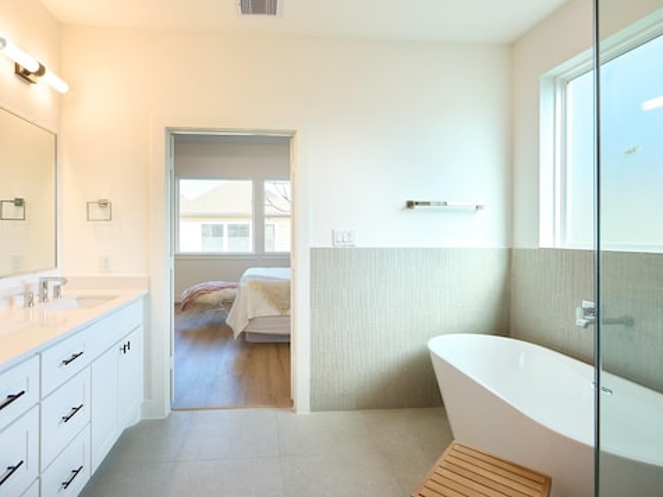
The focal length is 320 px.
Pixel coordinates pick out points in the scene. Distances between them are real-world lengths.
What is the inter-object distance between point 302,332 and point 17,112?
84.2 inches

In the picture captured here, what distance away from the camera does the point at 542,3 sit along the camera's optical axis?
2087 mm

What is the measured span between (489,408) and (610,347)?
1.84ft

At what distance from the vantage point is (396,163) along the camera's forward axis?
93.1 inches

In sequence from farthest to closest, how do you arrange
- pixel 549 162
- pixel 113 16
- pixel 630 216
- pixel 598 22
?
pixel 549 162 → pixel 113 16 → pixel 630 216 → pixel 598 22

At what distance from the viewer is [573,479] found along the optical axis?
4.40 ft

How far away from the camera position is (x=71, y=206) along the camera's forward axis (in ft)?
6.22

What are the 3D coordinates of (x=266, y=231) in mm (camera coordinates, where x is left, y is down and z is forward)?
(1236, -316, 5713)

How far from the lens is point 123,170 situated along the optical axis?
1.96 metres

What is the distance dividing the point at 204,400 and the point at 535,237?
2.63 metres

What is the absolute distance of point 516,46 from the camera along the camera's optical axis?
2478 millimetres

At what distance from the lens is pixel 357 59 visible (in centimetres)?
227

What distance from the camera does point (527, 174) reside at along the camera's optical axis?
2.44 metres

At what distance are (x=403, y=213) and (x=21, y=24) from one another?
2579mm

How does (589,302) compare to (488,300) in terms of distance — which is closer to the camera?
(589,302)

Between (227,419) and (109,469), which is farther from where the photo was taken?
(227,419)

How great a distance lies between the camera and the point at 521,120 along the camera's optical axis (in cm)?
247

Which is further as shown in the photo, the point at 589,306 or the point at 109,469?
the point at 589,306

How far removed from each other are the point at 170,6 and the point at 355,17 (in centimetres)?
115

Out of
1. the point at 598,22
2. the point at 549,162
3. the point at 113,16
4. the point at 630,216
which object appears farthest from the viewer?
the point at 549,162

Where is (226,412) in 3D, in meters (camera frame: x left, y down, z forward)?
(0.75, 1.13, 2.18)

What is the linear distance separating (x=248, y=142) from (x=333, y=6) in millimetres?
3770

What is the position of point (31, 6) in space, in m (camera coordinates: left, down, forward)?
(1.74, -1.40, 1.57)
